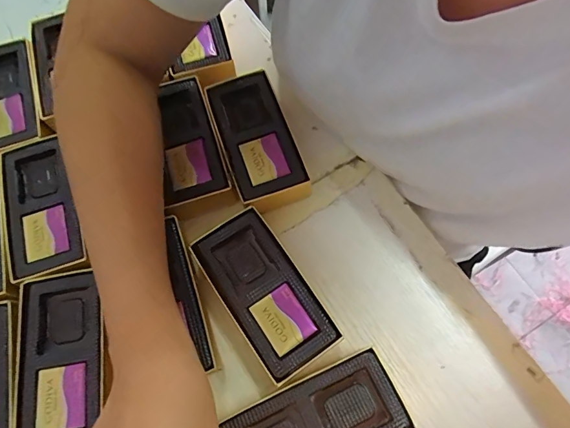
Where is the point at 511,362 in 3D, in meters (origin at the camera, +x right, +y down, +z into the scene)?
(0.161, 0.106, 0.279)

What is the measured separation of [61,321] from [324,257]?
0.197 meters

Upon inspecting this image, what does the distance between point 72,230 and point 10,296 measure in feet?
0.197

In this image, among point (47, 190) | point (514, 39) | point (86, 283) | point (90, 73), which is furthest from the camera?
point (47, 190)

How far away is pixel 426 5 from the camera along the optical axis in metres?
0.205

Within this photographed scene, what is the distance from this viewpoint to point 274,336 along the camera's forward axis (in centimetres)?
26.0

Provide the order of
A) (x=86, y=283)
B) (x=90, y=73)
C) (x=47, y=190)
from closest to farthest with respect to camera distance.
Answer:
(x=90, y=73) → (x=86, y=283) → (x=47, y=190)

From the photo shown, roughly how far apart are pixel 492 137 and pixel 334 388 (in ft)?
0.587

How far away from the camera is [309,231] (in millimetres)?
319

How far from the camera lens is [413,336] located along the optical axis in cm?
28.8

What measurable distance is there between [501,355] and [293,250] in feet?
0.552

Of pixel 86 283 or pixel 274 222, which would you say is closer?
pixel 86 283

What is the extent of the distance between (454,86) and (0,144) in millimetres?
342

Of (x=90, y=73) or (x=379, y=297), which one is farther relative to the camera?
(x=379, y=297)

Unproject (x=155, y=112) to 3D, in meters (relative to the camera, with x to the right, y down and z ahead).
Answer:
(-0.091, -0.072, 0.276)

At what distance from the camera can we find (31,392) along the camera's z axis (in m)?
0.252

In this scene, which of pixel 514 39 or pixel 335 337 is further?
pixel 335 337

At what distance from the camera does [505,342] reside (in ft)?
0.932

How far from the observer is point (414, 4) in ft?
0.681

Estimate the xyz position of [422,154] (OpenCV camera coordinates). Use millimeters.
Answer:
(90, -39, 257)

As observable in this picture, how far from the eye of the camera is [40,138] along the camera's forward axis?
0.323m

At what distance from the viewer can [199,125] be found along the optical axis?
32.6 centimetres

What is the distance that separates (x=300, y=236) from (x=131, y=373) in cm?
15.9
